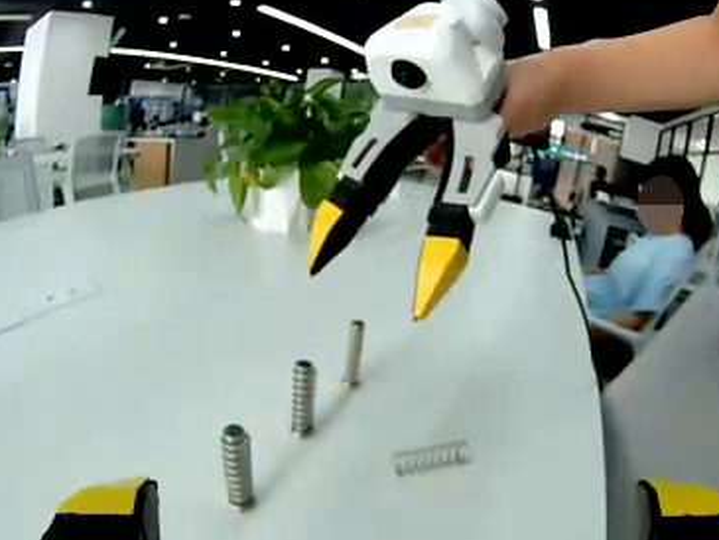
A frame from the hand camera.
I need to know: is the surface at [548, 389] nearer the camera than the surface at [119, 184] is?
yes
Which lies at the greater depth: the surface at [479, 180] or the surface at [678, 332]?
the surface at [678, 332]
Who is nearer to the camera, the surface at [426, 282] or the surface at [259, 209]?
the surface at [426, 282]
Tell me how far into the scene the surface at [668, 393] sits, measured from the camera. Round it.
roughly 11 inches
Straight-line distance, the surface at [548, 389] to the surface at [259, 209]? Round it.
roughly 24 inches
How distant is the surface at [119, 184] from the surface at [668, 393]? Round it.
roughly 134 inches
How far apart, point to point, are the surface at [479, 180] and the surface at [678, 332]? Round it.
roughly 10 inches
